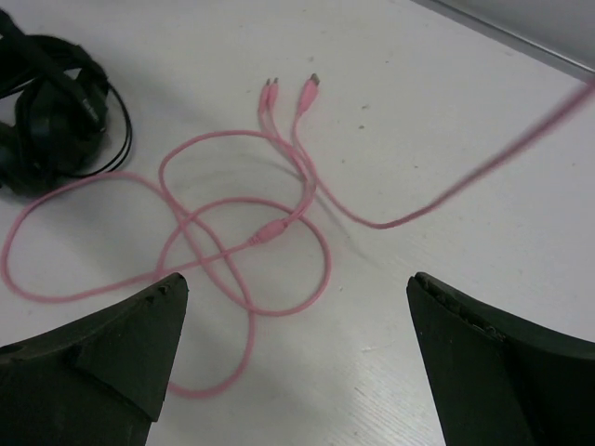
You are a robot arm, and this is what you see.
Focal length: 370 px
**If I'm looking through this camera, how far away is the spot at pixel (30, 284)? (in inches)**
About 12.3 in

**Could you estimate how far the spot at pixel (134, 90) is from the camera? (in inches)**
About 15.6 in

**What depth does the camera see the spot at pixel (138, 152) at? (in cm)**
About 36.5 cm

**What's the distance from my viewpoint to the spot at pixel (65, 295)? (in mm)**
About 309 mm

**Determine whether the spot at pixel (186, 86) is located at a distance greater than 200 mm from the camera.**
Yep

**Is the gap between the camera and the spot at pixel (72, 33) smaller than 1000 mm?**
Yep

